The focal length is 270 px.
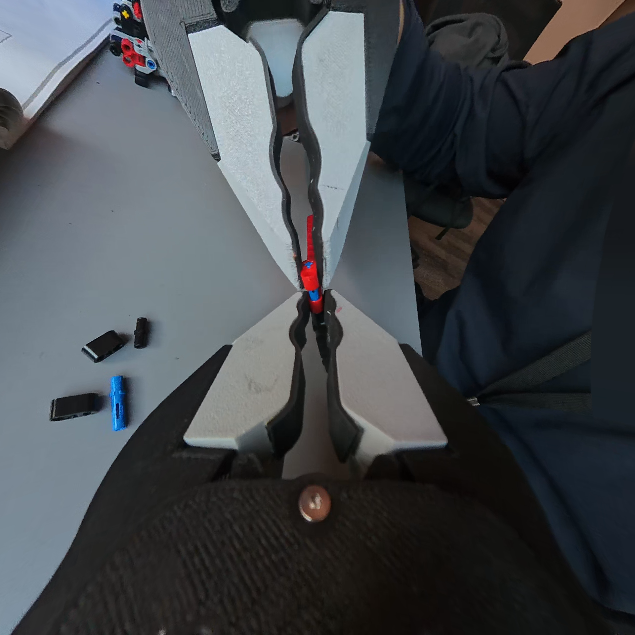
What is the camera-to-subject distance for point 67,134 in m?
0.175

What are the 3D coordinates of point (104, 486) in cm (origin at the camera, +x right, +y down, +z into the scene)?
(-4.5, 3.5, 5.6)

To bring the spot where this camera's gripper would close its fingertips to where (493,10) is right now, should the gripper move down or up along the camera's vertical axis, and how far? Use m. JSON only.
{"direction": "up", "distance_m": 1.047}

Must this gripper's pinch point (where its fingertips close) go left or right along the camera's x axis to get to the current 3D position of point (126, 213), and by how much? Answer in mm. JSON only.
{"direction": "left", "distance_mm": 121}

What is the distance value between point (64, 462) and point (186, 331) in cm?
7.3

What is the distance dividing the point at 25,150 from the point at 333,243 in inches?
7.67

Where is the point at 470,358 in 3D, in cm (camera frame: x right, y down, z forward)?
(16.1, 4.3, 28.1)

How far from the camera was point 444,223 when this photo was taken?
1.101 metres

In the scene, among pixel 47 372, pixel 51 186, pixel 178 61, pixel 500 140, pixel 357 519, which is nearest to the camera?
pixel 357 519

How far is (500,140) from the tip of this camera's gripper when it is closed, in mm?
303

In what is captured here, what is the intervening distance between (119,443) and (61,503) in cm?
2.5

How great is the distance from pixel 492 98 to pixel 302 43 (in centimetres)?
30.1

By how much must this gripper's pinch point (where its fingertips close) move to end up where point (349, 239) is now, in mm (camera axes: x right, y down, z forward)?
(32, -62, 113)

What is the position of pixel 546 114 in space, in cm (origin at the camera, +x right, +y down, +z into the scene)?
(22.3, -19.7, 25.9)

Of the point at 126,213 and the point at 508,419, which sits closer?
the point at 126,213

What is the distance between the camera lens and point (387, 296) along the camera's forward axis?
252 millimetres

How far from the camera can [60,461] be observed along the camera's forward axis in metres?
0.107

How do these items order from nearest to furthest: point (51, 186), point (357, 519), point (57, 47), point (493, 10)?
point (357, 519) → point (51, 186) → point (57, 47) → point (493, 10)

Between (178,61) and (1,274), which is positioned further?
(1,274)

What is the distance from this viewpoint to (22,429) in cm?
10.6

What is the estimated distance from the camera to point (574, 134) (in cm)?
23.9

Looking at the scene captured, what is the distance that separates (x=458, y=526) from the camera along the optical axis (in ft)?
0.154

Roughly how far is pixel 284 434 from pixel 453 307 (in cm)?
30.1

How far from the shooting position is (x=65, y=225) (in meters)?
0.149

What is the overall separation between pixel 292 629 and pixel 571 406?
0.249 m

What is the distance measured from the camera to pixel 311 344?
18.8 centimetres
